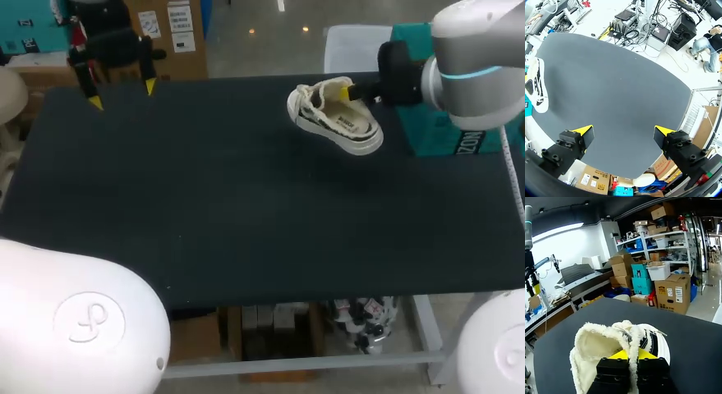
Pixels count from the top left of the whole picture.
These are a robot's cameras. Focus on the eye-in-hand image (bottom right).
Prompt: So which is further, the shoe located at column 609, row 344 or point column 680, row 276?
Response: point column 680, row 276

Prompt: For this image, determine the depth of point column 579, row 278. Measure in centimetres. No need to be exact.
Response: 280

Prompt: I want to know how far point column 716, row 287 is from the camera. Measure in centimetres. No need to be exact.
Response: 196

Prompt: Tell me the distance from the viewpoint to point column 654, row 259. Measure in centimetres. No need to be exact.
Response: 258

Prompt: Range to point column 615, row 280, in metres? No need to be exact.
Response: 2.21

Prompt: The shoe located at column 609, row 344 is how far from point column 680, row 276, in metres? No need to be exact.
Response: 1.73

